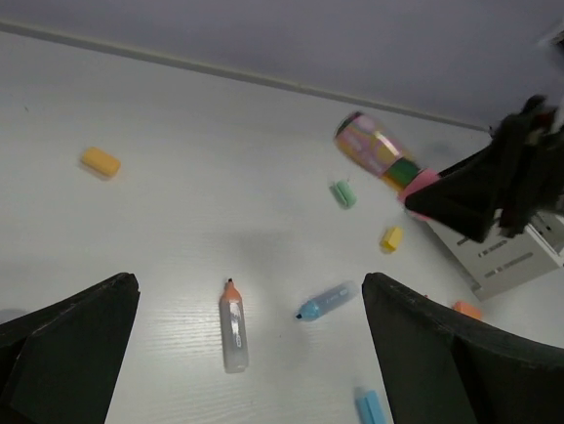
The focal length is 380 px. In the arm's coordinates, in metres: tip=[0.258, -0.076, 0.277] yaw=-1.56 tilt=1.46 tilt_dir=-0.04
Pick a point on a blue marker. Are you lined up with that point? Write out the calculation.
Blue marker: pixel (342, 293)
Where the gripper would land if lowered straight down: (161, 395)
Gap right in the image ≈ 0.209 m
Gap up in the image ≈ 0.132 m
Image right, in the arm's axes = (cos(yaw), sin(yaw)) = (cos(-1.56), sin(-1.56)) = (0.011, -1.000)
Image up, in the arm's axes = (-sin(yaw), cos(yaw)) = (1.000, 0.011)
Move = gap right * image right + gap up * image up = 0.209 * (0.011, -1.000) + 0.132 * (1.000, 0.011) = (0.134, -0.208) m
Target = tip + move = (0.258, -0.076) + (0.134, -0.208) = (0.392, -0.284) m
Distance to move = sqrt(0.134^2 + (-0.208)^2) = 0.247 m
Lined up (within 0.02 m)? 0.247 >= 0.02, so no
